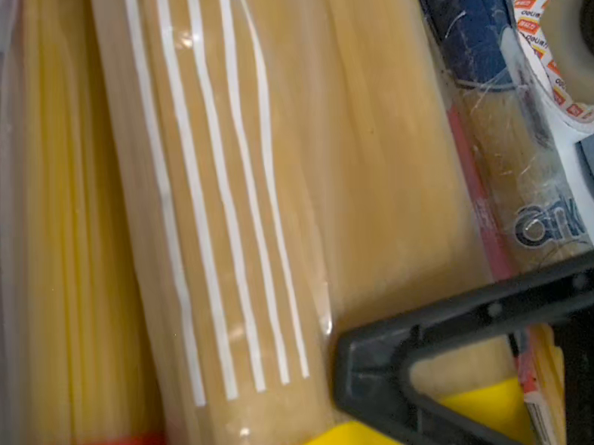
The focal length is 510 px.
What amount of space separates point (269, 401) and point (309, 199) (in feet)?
0.13

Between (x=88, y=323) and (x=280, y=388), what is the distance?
1.44 inches

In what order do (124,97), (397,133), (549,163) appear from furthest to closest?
(549,163) → (397,133) → (124,97)

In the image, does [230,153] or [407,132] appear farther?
[407,132]

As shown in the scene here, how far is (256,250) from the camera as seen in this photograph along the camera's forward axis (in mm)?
96

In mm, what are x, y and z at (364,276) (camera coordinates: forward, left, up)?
(111, -14, -12)

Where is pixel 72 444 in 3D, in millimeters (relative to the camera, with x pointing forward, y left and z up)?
(85, 39, -37)

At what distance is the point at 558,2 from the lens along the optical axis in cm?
13.3

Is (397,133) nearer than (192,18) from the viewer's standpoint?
No

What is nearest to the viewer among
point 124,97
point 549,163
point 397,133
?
point 124,97

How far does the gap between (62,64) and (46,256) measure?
0.122ft

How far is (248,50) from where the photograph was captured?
0.11m

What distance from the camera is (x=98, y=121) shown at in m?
0.10

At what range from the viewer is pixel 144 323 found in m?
0.10

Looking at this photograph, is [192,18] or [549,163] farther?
[549,163]

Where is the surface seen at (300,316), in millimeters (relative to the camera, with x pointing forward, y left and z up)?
(97, 0, -17)

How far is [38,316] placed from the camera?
0.09 meters

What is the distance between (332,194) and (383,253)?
0.057ft

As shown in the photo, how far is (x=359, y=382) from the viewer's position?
0.10m

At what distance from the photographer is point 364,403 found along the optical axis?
3.67 inches

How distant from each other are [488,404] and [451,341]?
0.03m

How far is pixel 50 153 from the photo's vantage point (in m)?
0.10

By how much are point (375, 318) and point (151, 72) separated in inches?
2.55
